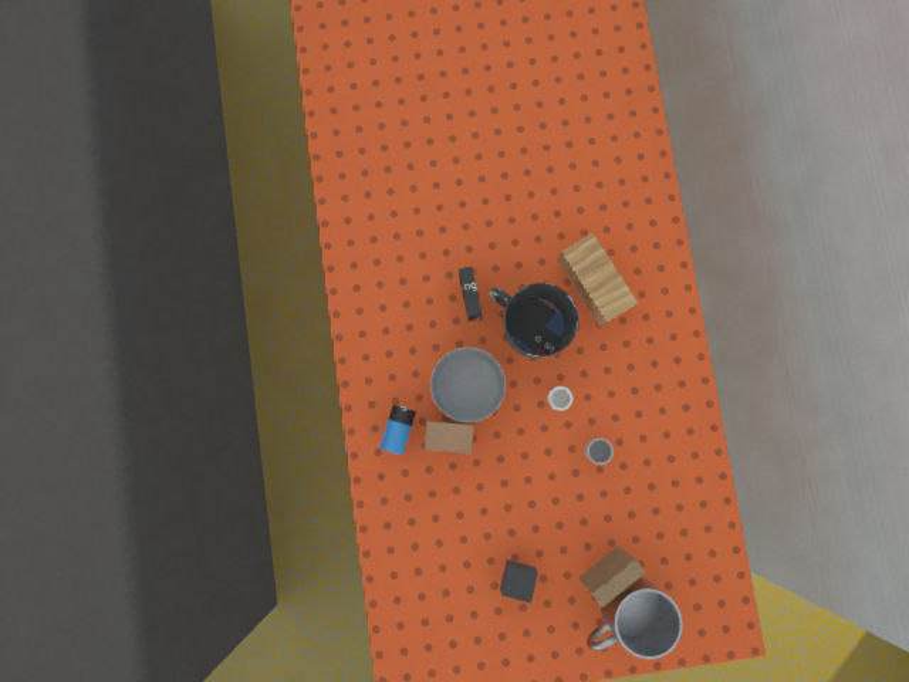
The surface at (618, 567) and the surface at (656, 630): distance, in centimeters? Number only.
12.3
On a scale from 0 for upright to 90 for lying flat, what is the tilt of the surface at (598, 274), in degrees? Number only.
90
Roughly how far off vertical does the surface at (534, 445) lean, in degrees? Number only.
90
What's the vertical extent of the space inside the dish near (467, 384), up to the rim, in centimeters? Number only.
4.0
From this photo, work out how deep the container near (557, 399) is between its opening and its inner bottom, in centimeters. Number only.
1.6
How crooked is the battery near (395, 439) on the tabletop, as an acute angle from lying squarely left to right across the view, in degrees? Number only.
73
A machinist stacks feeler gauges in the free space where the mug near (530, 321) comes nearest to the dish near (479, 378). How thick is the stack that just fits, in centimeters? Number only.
2.8
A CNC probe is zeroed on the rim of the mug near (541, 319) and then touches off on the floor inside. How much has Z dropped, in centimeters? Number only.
7.8
